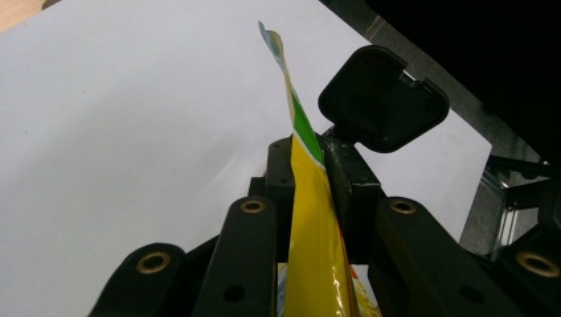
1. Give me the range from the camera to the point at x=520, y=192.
1274 mm
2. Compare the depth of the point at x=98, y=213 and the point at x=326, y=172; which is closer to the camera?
the point at x=326, y=172
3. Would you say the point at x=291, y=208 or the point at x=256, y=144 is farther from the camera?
the point at x=256, y=144
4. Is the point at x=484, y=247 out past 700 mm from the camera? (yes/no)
yes
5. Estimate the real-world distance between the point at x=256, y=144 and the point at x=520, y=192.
1483 mm
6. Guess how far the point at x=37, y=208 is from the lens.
228 mm
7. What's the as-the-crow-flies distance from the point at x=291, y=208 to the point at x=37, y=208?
244 mm
